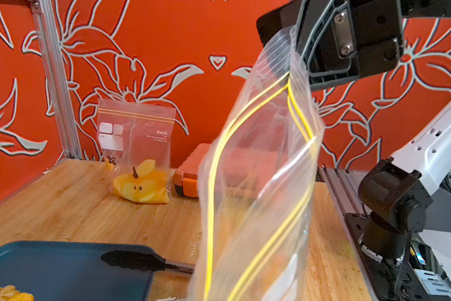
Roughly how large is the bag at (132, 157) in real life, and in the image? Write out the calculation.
Physical size ≈ 19.2 cm
Opposite edges: (129, 200), (137, 103)
Apparent size = √((137 − 129)² + (200 − 103)²) = 97 px
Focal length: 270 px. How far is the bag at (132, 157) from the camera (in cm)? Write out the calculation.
Distance from the camera = focal length × physical size / apparent size = 270 × 19.2 / 97 = 53.4 cm
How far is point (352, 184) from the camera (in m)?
0.67
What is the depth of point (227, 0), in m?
0.62
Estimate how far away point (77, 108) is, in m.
0.80
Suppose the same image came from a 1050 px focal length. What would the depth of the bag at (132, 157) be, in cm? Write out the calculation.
Distance from the camera = focal length × physical size / apparent size = 1050 × 19.2 / 97 = 207.8 cm
